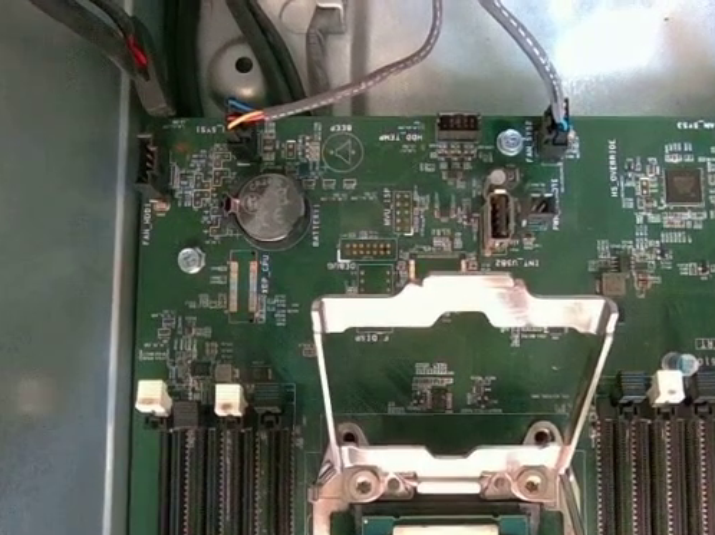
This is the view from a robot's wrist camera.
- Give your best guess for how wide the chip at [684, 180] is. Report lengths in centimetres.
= 1.1
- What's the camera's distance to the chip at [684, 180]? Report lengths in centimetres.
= 16.8
